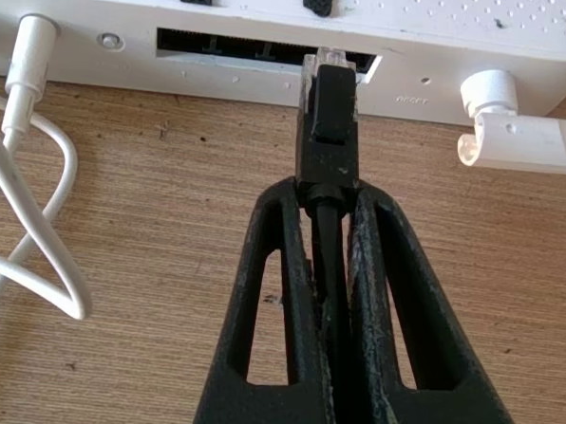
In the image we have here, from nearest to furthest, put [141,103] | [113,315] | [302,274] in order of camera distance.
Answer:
[302,274]
[113,315]
[141,103]

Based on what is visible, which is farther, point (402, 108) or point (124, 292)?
point (402, 108)

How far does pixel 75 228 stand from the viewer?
14.7 centimetres

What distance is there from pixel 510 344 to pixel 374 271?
7.9 centimetres

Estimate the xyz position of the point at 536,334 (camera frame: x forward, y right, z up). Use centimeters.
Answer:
(15.9, 6.5, -3.2)

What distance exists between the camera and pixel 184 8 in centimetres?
14.0

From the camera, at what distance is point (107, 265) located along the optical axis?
145 millimetres

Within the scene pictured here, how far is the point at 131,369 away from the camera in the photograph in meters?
0.136

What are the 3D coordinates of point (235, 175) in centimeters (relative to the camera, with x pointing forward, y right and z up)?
(16.2, -1.2, 1.0)

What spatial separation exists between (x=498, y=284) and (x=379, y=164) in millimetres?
45

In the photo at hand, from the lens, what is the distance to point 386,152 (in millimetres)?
174

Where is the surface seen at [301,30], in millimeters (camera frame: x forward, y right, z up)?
(145, 4, 42)

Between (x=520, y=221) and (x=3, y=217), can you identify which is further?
(x=520, y=221)

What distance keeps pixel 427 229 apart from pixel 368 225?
68 mm

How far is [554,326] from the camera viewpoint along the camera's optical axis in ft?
0.529

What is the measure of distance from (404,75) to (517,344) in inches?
2.94

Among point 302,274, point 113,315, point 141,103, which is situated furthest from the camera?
point 141,103

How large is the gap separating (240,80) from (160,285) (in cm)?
5.7

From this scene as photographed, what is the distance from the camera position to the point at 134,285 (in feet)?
0.473

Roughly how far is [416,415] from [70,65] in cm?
12.4

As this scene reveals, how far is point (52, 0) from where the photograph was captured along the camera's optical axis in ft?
0.449

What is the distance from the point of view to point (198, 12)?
0.140 m

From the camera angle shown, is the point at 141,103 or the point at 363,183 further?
the point at 141,103
